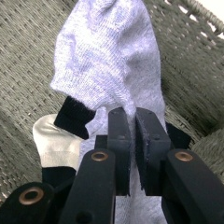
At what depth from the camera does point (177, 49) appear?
0.751 feet

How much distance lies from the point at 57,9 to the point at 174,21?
7.08 inches

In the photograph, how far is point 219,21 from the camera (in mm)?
155

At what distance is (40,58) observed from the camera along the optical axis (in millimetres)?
288

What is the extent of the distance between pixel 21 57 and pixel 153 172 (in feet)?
0.91

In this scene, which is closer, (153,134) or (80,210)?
(80,210)

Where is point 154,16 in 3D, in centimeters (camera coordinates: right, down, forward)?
(4.5, -10.1, 21.3)

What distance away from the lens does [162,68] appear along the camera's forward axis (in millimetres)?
272

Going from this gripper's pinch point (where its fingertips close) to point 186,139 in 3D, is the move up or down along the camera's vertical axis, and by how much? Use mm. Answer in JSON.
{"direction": "down", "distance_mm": 27}

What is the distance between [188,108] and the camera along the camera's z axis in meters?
0.26

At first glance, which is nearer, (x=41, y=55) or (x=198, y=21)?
(x=198, y=21)

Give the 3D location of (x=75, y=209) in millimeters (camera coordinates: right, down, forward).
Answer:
(-9, 24, 49)

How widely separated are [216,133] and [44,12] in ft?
0.93

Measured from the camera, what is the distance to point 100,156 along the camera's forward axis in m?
0.07

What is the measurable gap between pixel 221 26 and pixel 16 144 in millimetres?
273

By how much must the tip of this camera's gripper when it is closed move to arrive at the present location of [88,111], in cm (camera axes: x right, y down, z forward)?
(-3.8, -0.7, 14.1)

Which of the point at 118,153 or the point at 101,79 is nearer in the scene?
the point at 118,153

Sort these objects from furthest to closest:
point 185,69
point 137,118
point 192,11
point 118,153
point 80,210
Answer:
point 185,69
point 192,11
point 137,118
point 118,153
point 80,210

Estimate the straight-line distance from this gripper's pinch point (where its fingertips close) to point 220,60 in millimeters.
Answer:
127

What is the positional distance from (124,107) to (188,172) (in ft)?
0.19

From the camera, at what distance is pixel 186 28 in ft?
0.62

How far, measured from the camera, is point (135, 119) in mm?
113

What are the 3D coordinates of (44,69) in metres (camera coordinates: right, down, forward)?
(-0.095, -0.060, 0.286)

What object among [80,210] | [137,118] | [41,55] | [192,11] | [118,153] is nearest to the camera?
[80,210]

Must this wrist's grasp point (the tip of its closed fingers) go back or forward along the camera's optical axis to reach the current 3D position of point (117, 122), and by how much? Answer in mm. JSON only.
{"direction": "back", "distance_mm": 20}

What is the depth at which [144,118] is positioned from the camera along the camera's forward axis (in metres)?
0.10
